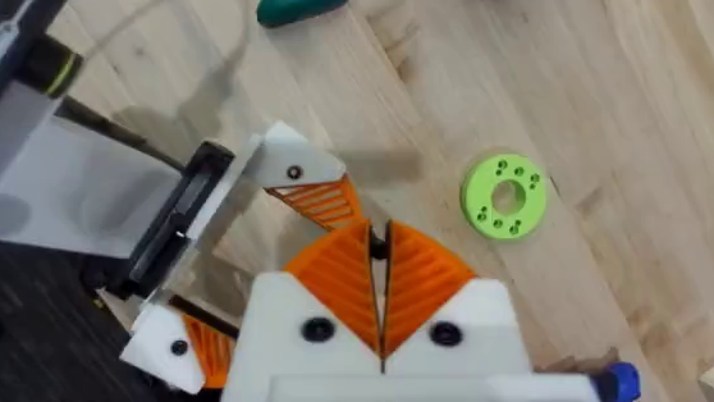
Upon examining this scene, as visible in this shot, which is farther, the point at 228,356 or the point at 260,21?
the point at 260,21

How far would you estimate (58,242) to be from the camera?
21.8 centimetres

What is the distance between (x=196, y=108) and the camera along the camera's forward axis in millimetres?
448

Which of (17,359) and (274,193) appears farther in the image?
(17,359)

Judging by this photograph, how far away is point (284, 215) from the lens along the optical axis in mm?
468

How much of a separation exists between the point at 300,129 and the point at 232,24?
11.5 cm

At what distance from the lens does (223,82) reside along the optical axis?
0.449m

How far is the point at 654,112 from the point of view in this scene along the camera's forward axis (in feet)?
1.659

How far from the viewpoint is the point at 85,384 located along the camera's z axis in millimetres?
1358

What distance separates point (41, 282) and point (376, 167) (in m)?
1.226

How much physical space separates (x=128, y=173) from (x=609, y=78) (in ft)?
1.571

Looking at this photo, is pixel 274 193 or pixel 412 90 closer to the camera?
pixel 274 193

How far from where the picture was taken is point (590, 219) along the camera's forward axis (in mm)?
508

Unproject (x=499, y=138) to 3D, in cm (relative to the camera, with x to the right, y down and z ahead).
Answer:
(14.9, -6.5, 48.7)

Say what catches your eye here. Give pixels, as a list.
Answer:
- vegetable [303, 1]

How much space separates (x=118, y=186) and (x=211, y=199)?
4.9 cm

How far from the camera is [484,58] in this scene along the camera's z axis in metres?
0.477

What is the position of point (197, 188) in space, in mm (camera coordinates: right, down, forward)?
(-89, -7, 265)
